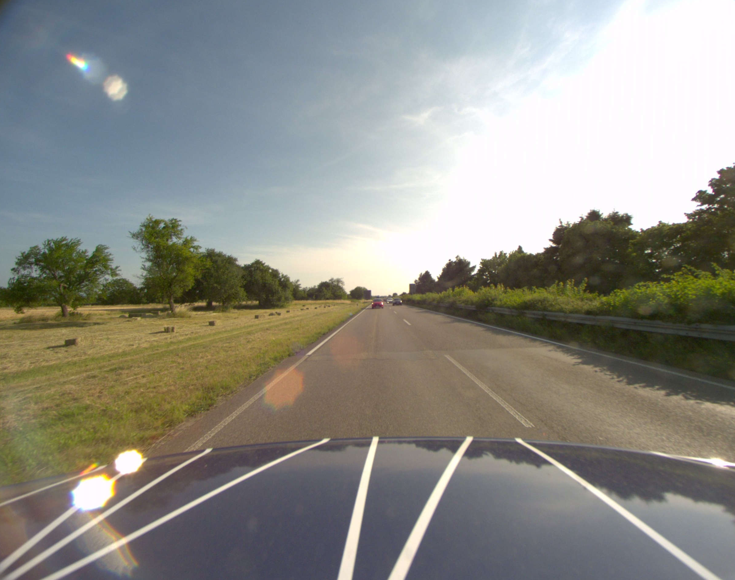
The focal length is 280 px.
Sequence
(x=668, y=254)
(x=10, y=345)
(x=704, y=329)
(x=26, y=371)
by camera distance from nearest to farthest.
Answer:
1. (x=704, y=329)
2. (x=26, y=371)
3. (x=10, y=345)
4. (x=668, y=254)

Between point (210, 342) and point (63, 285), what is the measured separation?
23554 millimetres

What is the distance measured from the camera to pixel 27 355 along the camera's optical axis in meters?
10.8

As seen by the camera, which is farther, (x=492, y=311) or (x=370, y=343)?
(x=492, y=311)

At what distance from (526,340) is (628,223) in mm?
37666

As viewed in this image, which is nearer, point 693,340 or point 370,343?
point 693,340

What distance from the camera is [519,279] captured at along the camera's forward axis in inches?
1823

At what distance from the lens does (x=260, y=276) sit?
58.2 metres

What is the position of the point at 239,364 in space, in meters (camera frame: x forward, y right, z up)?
(7.62, -3.47, -2.04)

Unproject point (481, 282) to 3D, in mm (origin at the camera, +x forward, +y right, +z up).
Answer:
(64520, 27027, 1665)

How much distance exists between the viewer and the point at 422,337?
10790mm

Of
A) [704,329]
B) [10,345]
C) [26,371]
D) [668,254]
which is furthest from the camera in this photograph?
[668,254]

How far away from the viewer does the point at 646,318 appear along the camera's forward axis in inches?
247

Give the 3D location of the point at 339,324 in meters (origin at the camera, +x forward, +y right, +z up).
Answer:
(17.88, -1.76, -2.25)

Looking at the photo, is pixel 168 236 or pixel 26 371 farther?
pixel 168 236

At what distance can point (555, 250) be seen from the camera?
41742 mm

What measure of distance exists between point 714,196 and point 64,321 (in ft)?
175

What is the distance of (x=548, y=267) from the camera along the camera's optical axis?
42.8m

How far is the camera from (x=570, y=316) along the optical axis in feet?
29.9

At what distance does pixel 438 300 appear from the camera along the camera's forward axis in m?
29.2

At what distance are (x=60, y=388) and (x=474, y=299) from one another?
63.4 feet

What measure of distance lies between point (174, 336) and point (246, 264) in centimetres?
4692

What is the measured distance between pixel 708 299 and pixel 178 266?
1210 inches
